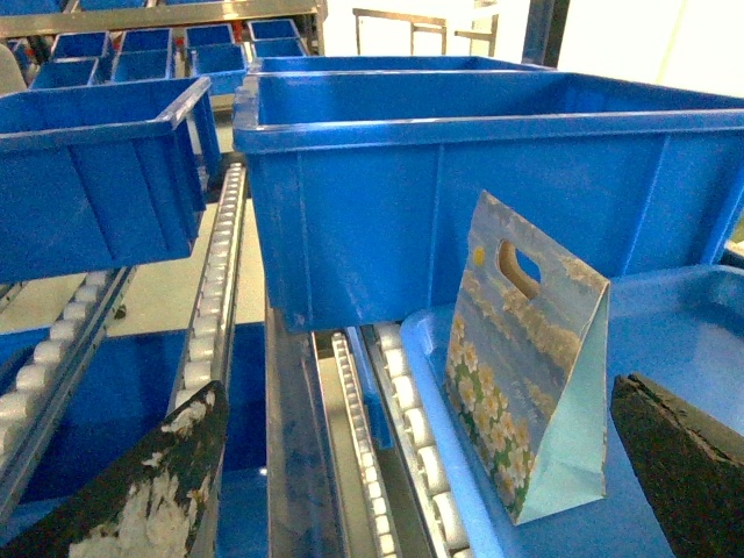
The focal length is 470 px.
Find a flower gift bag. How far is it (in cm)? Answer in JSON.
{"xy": [526, 388], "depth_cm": 24.3}
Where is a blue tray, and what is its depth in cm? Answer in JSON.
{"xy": [675, 320], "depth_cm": 43.2}
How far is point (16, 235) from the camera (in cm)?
52.8
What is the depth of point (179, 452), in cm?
7.9
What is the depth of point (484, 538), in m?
0.226
